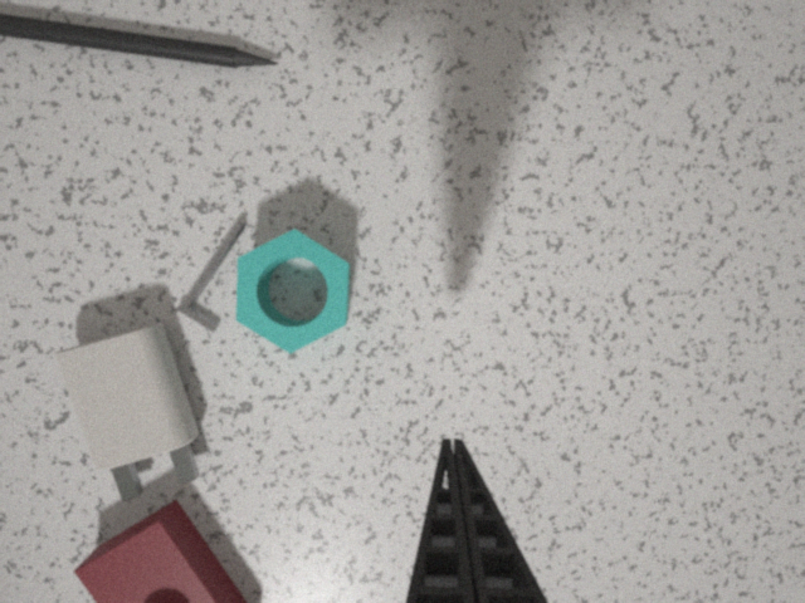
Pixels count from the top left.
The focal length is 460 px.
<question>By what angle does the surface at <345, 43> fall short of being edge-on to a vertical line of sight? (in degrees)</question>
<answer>90</answer>
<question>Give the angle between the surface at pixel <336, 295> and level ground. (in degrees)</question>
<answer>0</answer>
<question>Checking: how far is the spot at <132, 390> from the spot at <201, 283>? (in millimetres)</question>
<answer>45</answer>
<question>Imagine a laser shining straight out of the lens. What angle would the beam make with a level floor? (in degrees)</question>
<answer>84</answer>
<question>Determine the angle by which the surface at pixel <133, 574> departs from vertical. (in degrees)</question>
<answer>90</answer>
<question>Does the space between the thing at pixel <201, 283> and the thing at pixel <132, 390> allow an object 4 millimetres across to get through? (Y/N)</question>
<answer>Y.</answer>
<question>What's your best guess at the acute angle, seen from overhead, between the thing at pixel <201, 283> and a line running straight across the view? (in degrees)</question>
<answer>56</answer>
